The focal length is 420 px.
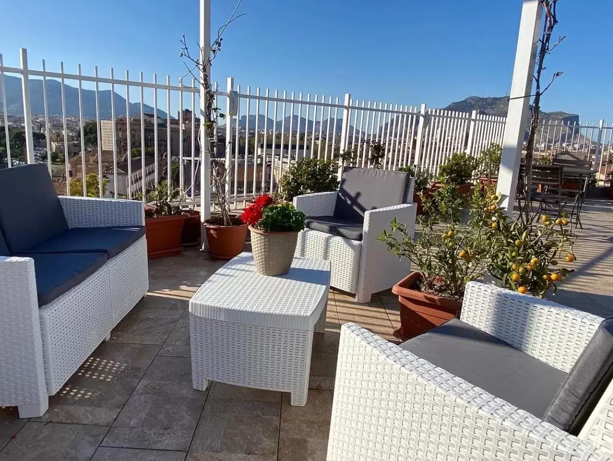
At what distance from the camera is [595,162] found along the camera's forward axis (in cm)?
1079

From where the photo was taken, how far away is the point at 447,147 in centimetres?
864

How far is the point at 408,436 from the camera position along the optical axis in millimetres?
1120

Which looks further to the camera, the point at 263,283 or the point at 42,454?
the point at 263,283

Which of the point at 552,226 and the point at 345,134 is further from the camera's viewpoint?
the point at 345,134

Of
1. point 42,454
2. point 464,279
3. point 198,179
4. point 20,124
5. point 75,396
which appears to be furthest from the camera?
point 198,179

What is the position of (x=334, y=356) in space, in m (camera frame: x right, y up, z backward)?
(0.16, -0.74, -2.48)

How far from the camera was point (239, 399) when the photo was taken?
6.69ft

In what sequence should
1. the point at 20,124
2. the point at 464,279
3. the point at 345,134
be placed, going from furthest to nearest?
the point at 345,134
the point at 20,124
the point at 464,279

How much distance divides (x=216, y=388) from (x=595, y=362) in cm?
167

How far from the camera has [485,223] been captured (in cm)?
260

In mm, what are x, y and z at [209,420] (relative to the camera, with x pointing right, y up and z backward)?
(-435, -847, -1869)

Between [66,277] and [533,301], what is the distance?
2.08 metres

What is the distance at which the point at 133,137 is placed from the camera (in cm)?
439

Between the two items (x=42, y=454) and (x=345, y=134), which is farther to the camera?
(x=345, y=134)

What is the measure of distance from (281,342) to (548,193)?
7.13m

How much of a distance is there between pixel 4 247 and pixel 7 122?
1699 mm

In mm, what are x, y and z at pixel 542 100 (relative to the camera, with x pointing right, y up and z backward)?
(1736, 959, -3184)

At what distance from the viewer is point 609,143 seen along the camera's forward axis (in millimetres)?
10701

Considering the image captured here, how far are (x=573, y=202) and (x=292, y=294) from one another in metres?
8.77

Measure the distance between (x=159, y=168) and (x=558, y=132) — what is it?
10713mm

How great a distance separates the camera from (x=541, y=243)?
7.90ft

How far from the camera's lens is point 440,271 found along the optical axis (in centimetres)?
271
